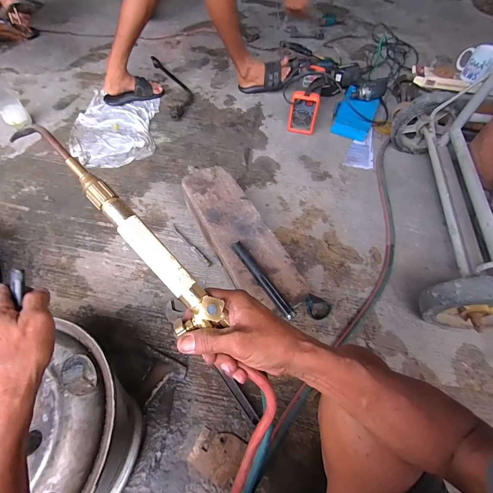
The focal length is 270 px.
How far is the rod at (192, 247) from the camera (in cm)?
86.2
